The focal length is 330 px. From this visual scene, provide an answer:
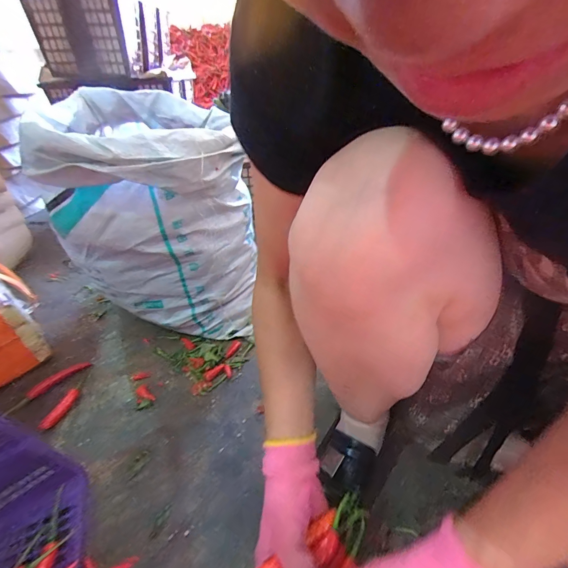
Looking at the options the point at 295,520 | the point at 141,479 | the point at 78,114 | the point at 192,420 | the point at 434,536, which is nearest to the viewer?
the point at 434,536

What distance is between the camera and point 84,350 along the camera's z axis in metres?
0.727

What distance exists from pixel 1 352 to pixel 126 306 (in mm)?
225

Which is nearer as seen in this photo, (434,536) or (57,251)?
(434,536)

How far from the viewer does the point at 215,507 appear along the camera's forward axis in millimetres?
470

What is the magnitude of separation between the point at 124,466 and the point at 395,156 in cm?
57.3

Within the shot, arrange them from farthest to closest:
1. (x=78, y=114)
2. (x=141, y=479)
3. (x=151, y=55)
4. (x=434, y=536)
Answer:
(x=151, y=55) > (x=78, y=114) > (x=141, y=479) > (x=434, y=536)

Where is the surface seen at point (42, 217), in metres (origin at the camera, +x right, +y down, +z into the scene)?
(-1.102, -0.304, 1.534)

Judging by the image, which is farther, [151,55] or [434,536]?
[151,55]

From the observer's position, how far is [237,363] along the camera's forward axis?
67.1 cm

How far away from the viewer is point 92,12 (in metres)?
1.051

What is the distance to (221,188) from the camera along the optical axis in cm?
59.0

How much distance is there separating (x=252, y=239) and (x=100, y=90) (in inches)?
17.49

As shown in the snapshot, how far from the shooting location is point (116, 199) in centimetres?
55.8

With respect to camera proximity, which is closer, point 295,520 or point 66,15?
point 295,520

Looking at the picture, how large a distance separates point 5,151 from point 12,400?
3.042 feet

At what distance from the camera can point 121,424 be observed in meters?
0.579

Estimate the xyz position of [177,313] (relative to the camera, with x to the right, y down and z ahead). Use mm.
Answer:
(-223, 62, 698)

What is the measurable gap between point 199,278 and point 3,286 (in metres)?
0.424

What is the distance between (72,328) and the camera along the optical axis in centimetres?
77.6

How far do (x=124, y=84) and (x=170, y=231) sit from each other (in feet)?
2.837

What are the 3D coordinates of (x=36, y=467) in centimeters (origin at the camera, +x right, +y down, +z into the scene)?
(-33.7, 25.0, 45.4)

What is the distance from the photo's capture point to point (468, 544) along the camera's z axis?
0.247 m
